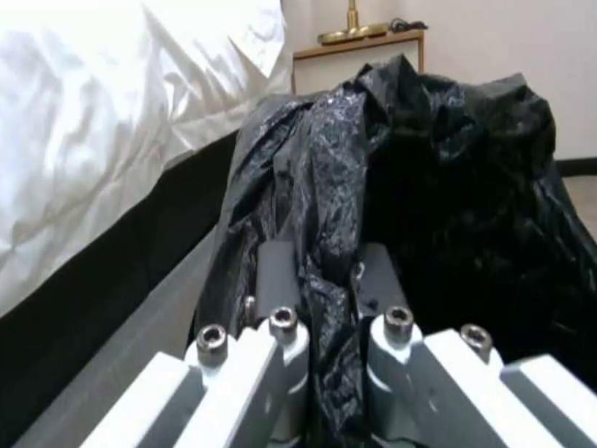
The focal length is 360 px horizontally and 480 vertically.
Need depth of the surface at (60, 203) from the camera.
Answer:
37.0 centimeters
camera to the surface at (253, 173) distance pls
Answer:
15.2 centimeters
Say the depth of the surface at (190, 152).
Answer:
66.0 centimeters
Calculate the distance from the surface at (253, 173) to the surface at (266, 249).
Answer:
4.0 centimeters
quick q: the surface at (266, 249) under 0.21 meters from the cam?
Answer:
yes
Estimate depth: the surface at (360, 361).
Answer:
9.6 centimeters
